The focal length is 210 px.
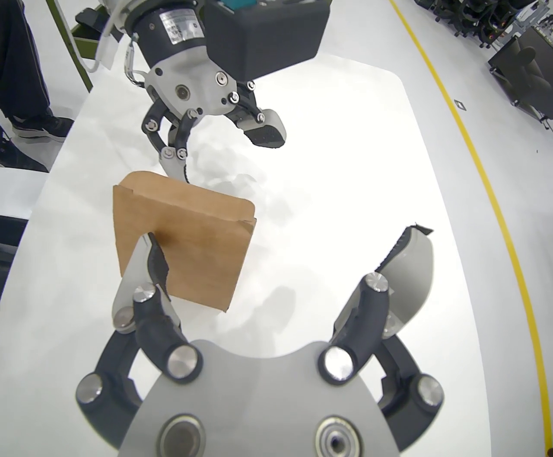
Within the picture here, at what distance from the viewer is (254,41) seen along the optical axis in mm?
97

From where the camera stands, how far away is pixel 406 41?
6.819 ft

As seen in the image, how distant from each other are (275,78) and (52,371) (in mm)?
505

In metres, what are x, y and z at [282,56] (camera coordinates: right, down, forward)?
(0.009, -0.093, 0.114)

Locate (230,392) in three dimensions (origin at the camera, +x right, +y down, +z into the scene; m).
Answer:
(-0.010, 0.046, 0.055)

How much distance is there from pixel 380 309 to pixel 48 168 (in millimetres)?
1198

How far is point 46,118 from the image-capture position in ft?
2.543

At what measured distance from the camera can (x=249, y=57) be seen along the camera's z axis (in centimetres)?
10.2

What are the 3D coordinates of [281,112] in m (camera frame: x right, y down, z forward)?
(0.023, -0.186, 0.354)

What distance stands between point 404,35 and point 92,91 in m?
3.152

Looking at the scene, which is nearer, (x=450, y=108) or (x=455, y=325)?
(x=455, y=325)

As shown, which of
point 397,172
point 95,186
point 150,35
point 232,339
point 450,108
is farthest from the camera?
point 450,108

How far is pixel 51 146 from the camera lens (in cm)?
84.2

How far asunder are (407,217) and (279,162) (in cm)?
22.2

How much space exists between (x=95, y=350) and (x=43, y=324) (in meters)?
0.059

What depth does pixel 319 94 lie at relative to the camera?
0.389 metres

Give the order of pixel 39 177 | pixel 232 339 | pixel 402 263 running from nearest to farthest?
pixel 402 263
pixel 232 339
pixel 39 177

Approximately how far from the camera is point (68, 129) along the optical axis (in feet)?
2.741

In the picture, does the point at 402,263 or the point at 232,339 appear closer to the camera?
the point at 402,263

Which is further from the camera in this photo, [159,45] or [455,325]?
[455,325]

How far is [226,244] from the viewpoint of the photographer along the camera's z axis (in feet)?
0.421

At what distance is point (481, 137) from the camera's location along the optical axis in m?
1.695

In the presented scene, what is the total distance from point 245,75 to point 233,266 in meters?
0.113
